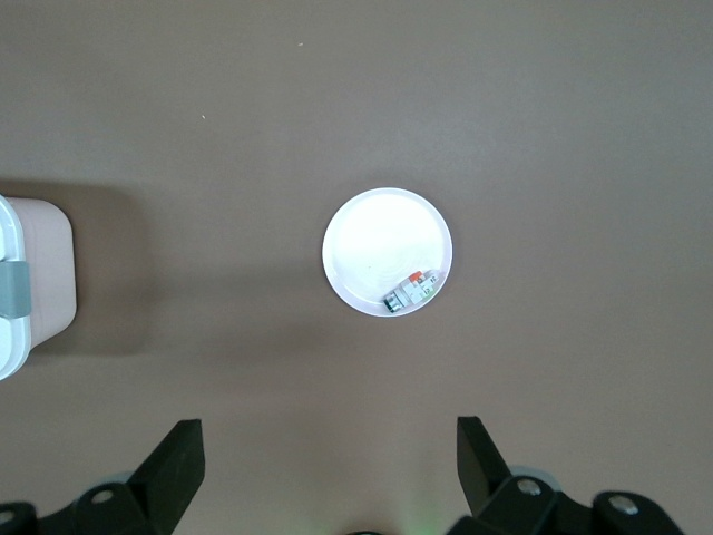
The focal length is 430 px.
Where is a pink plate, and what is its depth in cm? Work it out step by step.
Location: (372, 251)
Edge pixels: (387, 187), (387, 317)
Span in the image = 317 - 187 = 130 px
Actual span ≈ 18.5 cm
Distance from the camera = focal length × actual span / span in the image = 430 × 18.5 / 130 = 61.2 cm
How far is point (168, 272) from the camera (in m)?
0.638
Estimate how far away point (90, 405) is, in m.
0.669
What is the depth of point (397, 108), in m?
0.600
